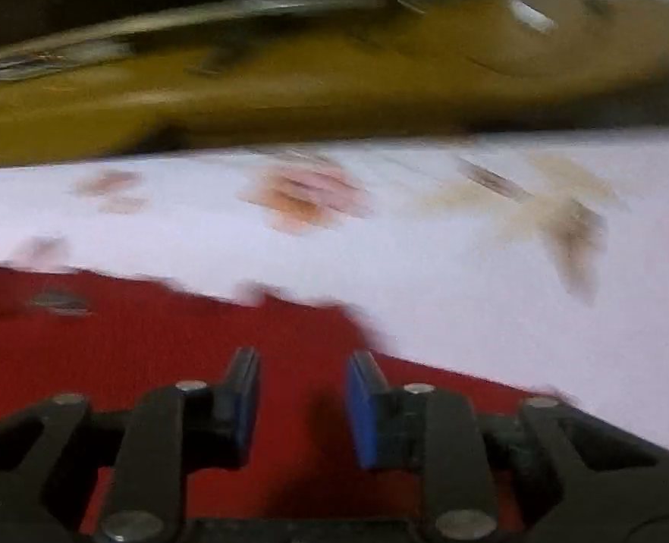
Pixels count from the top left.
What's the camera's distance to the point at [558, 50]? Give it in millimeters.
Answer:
Maybe 649 millimeters.
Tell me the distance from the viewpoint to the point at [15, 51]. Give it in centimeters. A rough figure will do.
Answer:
I'd say 79 centimeters.
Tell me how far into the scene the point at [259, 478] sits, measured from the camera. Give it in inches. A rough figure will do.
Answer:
That's 7 inches.
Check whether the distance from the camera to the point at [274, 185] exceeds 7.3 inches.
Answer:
Yes
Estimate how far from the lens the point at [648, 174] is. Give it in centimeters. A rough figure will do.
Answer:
Its depth is about 30 centimeters.
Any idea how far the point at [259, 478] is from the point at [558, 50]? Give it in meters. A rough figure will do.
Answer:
About 0.68 meters, straight-line.
